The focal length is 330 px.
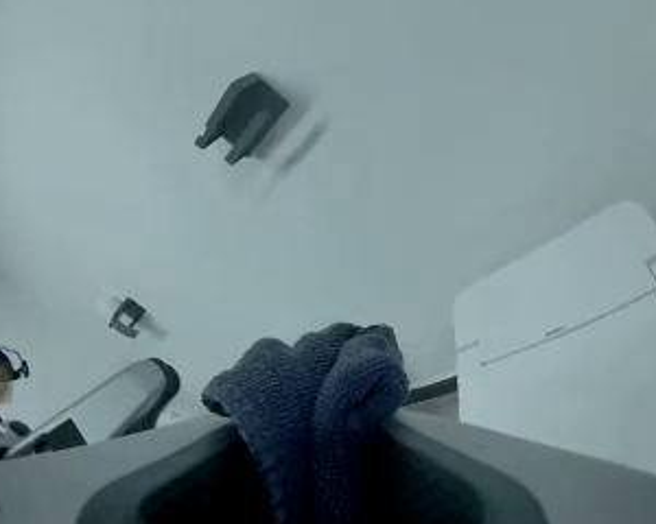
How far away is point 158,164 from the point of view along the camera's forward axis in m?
0.802

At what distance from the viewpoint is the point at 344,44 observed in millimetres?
523

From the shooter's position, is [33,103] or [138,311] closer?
[33,103]

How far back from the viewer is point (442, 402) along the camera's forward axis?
115.2 cm

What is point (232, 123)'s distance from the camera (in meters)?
0.647

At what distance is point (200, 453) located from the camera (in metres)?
0.072

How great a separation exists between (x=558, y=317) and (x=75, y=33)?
120.7 cm

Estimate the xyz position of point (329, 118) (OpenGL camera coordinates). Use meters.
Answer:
(0.003, 0.288, -0.627)

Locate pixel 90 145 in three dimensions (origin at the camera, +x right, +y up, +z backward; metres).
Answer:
(-0.707, 0.343, -0.814)

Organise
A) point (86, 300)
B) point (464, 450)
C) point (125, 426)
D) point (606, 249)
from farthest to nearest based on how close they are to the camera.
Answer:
point (86, 300) > point (606, 249) > point (125, 426) > point (464, 450)

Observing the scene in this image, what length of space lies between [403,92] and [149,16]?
562mm

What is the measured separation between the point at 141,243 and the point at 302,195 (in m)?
0.654

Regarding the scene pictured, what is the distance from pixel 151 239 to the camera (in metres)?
1.011

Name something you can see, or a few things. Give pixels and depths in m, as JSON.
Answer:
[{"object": "dark blue cloth", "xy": [315, 407], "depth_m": 0.090}]

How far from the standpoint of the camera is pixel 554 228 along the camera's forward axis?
65.6 centimetres

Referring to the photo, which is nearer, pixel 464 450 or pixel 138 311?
pixel 464 450

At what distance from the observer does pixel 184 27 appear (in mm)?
549

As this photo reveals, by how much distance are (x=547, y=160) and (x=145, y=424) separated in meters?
0.731
